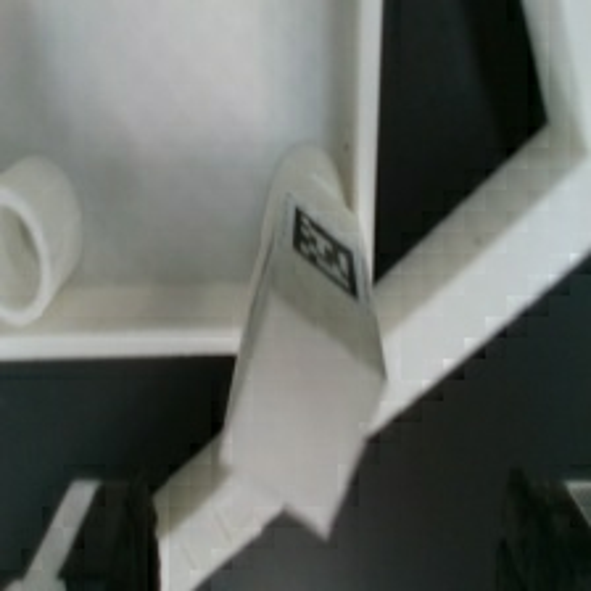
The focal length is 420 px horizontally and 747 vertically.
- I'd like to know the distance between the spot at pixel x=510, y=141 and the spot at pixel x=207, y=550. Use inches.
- Around 6.7 inches, point to point.
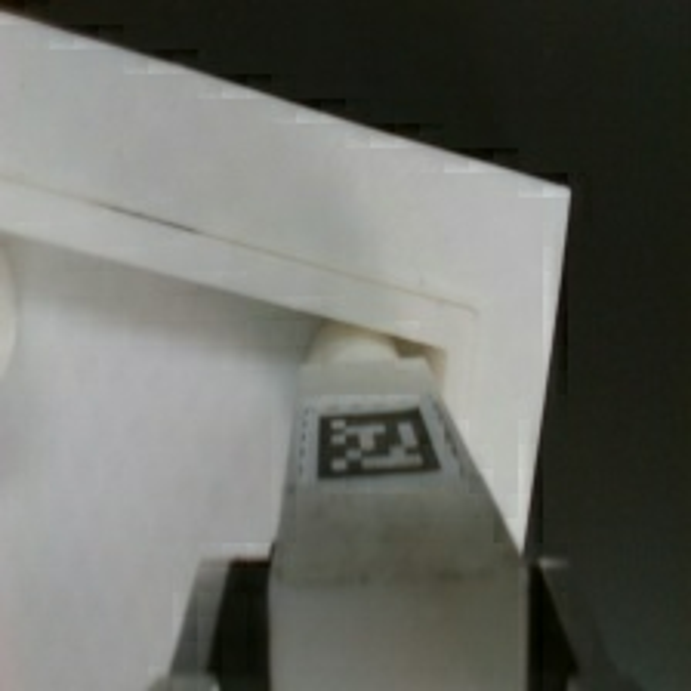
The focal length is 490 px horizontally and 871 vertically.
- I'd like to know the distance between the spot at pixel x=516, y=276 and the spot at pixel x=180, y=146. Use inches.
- Around 3.4 inches, point to point.
